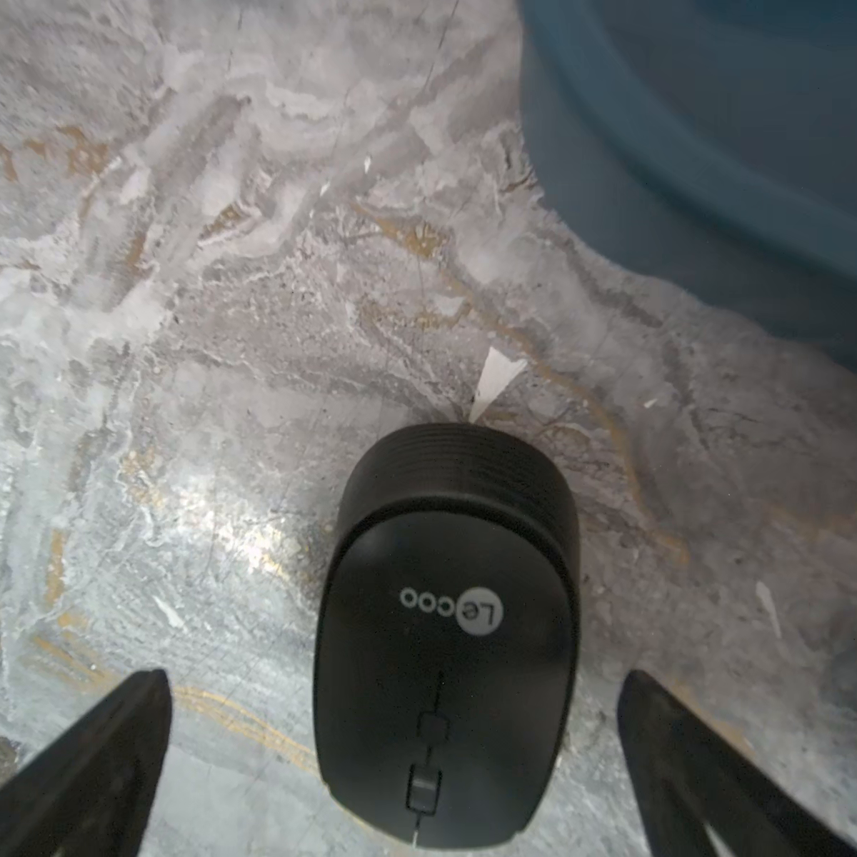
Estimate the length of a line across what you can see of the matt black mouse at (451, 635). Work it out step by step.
True size ≈ 5.3 cm
Edge pixels: (320, 616), (576, 654)
Size in pixels = √((576 - 320)² + (654 - 616)²) = 259 px
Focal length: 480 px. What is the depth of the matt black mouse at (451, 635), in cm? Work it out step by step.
Distance from the camera = focal length · true size / size in pixels = 480 · 5.3 / 259 = 9.8 cm
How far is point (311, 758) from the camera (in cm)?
13.6
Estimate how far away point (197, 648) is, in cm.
13.9
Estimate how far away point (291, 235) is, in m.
0.127
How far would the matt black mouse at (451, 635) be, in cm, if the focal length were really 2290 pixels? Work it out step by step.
Distance from the camera = focal length · true size / size in pixels = 2290 · 5.3 / 259 = 46.9 cm
